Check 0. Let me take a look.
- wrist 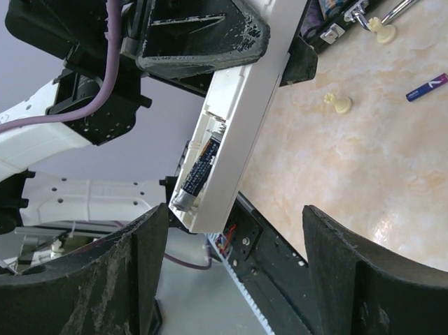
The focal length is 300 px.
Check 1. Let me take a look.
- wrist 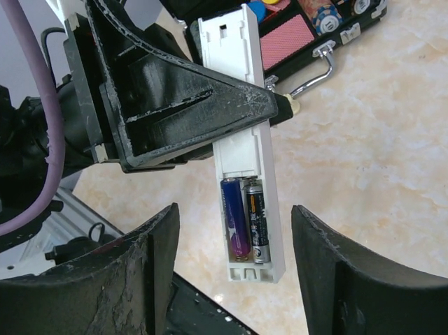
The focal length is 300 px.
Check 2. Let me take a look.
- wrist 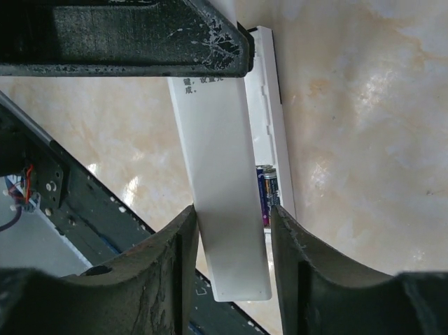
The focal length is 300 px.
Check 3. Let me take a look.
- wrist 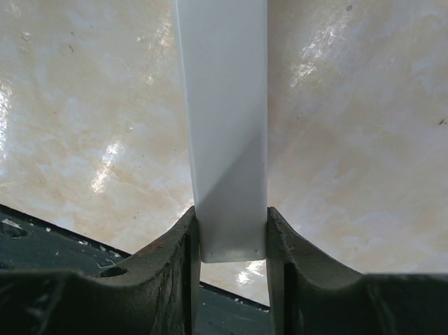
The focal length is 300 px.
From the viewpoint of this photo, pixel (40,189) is 0.18 m away.
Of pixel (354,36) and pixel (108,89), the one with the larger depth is pixel (108,89).
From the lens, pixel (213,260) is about 0.13 m away.
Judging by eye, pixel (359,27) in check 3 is 0.12 m from the camera.
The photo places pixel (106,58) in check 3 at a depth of 0.13 m.
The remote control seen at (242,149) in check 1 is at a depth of 0.16 m.
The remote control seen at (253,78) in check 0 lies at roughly 0.14 m from the camera.
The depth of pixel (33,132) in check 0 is 0.31 m.
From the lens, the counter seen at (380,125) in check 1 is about 0.40 m away.
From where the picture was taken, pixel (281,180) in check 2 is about 0.21 m away.
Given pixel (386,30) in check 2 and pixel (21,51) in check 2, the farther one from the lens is pixel (386,30) in check 2.
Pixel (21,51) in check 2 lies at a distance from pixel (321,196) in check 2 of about 0.19 m.
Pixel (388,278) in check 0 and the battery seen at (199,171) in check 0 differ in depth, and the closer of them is pixel (388,278) in check 0.
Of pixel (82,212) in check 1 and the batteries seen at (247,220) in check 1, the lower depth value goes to the batteries seen at (247,220) in check 1.
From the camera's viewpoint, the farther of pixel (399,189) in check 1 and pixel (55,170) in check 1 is pixel (399,189) in check 1.
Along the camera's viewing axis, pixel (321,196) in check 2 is 0.22 m out.
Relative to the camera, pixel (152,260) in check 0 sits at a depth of 0.12 m.
